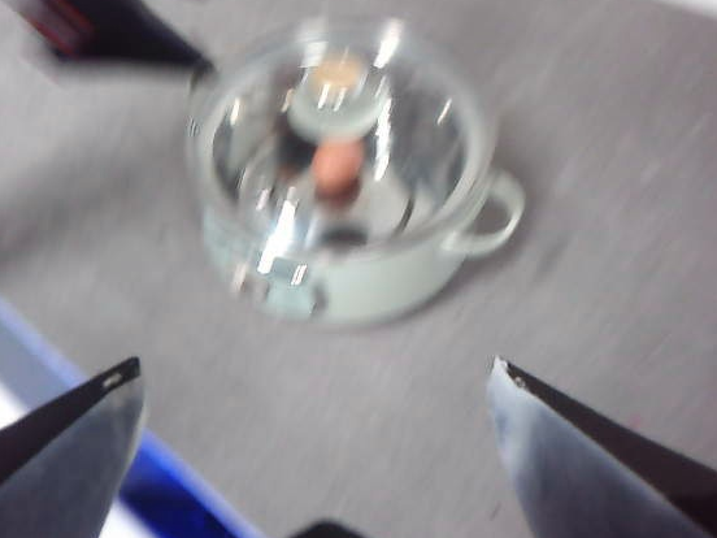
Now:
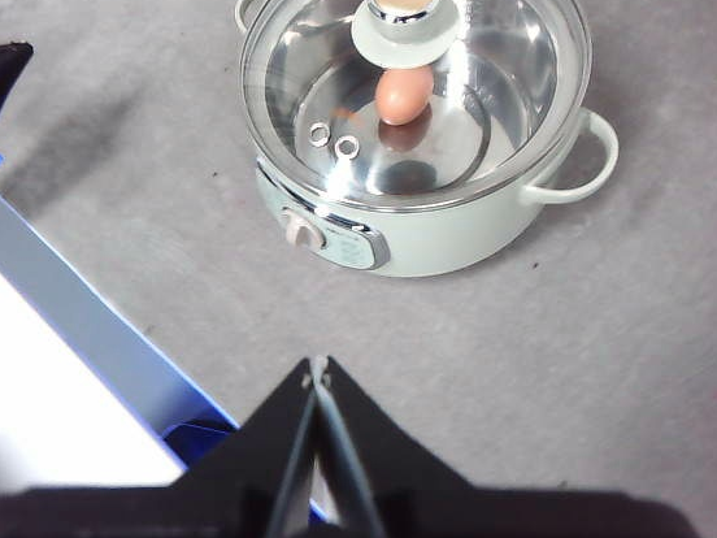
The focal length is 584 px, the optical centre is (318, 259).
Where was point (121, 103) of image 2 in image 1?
[71, 171]
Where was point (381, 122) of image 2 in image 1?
[317, 188]
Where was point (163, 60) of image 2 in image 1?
[112, 132]
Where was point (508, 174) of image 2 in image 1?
[428, 226]
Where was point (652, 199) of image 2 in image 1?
[554, 254]
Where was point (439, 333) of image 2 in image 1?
[375, 377]
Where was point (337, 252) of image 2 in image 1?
[278, 303]
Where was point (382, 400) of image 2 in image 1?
[324, 444]
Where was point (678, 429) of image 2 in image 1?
hidden
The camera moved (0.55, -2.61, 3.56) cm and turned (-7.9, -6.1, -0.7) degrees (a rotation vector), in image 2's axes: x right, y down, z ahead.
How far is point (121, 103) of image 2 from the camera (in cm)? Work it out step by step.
In image 1: (71, 171)
Lens distortion: small
Corrected for the turn = (71, 171) rotated by (7.9, 6.1, 0.7) degrees = (137, 89)
Disparity in x = 137 - 121 = 16 px
Pixels from centre = 137 - 318 = -181 px
Depth = (focal length × move right - pixels from centre × move ahead) / disparity = (584 × 0.55 - (-181) × 3.56) / 16 = (321.2 - (-644.36)) / 16 = 965.56 / 16 = 60.3 cm
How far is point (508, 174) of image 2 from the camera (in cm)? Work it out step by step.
In image 1: (428, 226)
Lens distortion: small
Corrected for the turn = (428, 226) rotated by (7.9, 6.1, 0.7) degrees = (498, 144)
Disparity in y = 144 - 174 = -30 px
Pixels from centre = 144 - 259 = -115 px
Depth = (focal length × move down - pixels from centre × move ahead) / disparity = (584 × (-2.61) - (-115) × 3.56) / (-30) = (-1524.24 - (-409.4)) / (-30) = -1114.84 / (-30) = 37.2 cm
